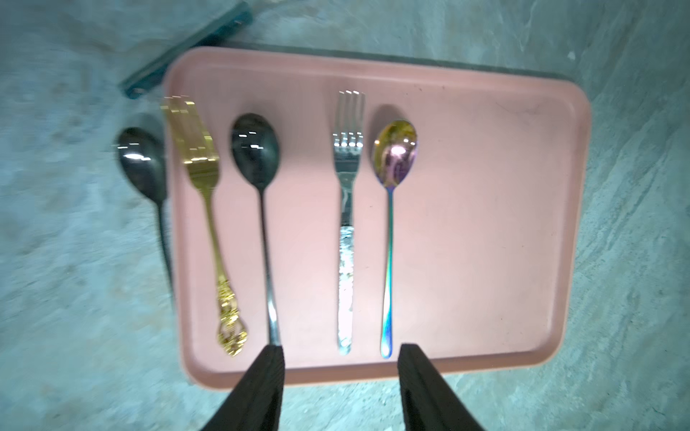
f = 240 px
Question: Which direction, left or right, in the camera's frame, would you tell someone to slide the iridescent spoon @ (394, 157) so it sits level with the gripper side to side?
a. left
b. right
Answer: a. left

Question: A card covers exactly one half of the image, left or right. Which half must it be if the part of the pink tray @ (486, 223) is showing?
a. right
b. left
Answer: b. left

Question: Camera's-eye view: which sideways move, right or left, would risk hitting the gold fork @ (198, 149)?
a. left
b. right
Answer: a. left

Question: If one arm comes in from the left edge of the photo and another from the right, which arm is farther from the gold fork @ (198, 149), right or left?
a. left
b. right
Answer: b. right

